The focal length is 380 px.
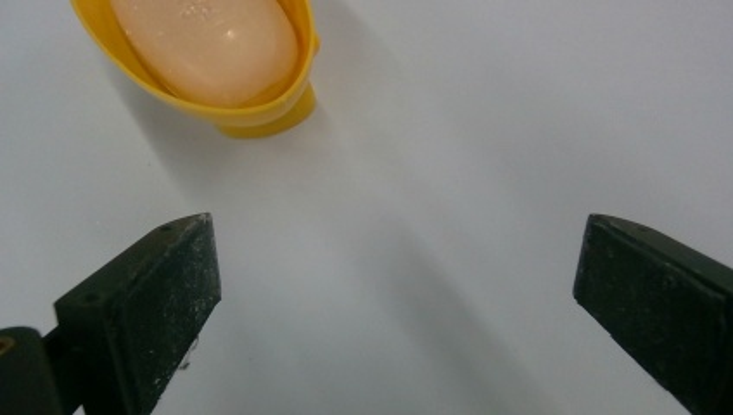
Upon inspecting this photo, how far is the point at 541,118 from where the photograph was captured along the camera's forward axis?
0.180 m

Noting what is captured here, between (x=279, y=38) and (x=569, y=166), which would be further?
(x=569, y=166)

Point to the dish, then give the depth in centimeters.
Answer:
(260, 113), 14.0 centimeters

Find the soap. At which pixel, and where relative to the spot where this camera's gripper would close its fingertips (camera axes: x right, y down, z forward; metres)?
[213,42], offset (-0.065, -0.067, 0.024)

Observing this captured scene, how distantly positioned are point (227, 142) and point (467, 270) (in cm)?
12.5

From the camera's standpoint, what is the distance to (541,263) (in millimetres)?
158

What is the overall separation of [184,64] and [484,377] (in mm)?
164

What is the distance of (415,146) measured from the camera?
176 mm

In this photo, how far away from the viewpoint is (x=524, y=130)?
0.178 meters

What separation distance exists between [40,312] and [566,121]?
0.813 ft

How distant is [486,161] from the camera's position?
0.568ft

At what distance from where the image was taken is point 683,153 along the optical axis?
172 mm

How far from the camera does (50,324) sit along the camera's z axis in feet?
0.506

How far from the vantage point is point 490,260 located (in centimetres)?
15.9

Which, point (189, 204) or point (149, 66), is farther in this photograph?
point (189, 204)

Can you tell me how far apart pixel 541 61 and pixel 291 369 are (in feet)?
0.612

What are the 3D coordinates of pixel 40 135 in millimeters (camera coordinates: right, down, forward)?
(-159, -35, 182)

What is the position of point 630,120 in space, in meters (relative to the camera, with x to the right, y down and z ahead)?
(0.126, -0.041, 0.178)

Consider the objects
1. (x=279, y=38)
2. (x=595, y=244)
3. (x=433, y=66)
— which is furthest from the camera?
(x=433, y=66)
